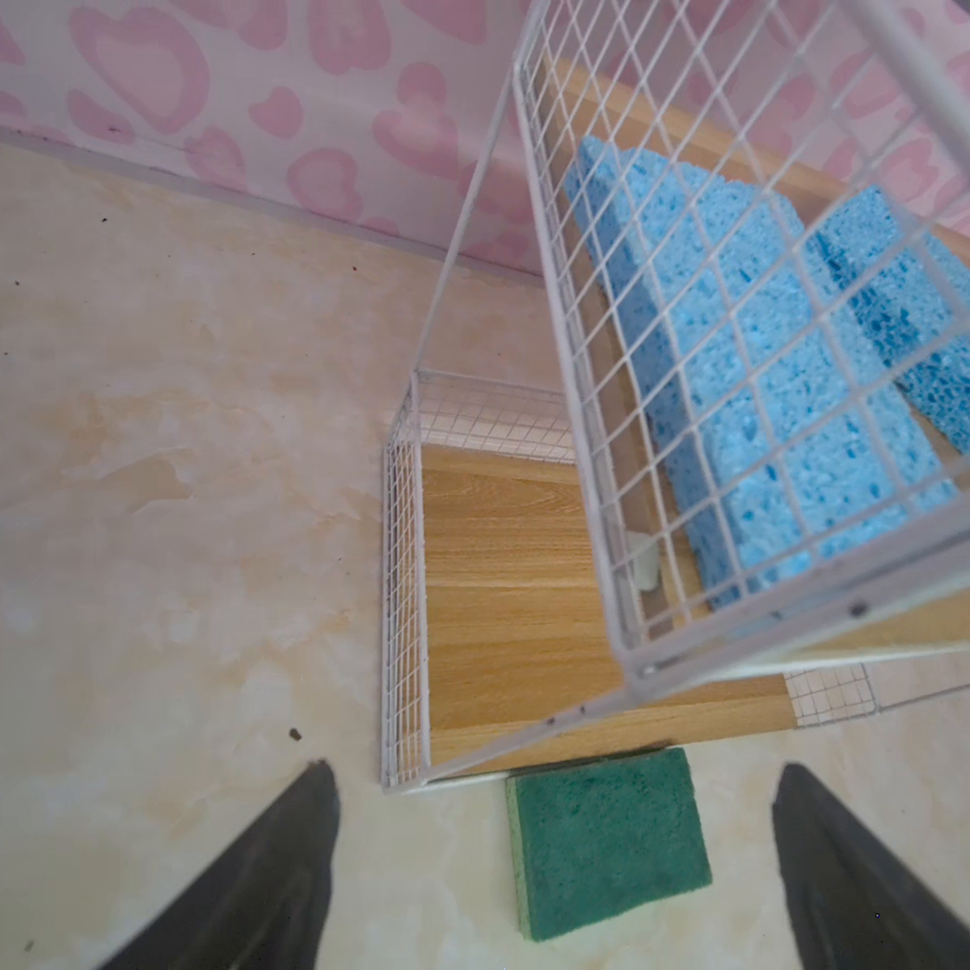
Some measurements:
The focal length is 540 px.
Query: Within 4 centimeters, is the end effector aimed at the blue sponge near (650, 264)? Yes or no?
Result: No.
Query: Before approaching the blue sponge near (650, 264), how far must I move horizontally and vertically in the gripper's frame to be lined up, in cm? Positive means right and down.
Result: (2.1, -7.3)
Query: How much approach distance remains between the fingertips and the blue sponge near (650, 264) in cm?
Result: 7.0
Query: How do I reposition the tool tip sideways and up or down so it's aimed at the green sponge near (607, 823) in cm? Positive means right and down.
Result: (2.8, 20.8)
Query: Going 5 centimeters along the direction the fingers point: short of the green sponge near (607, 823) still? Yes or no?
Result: Yes.
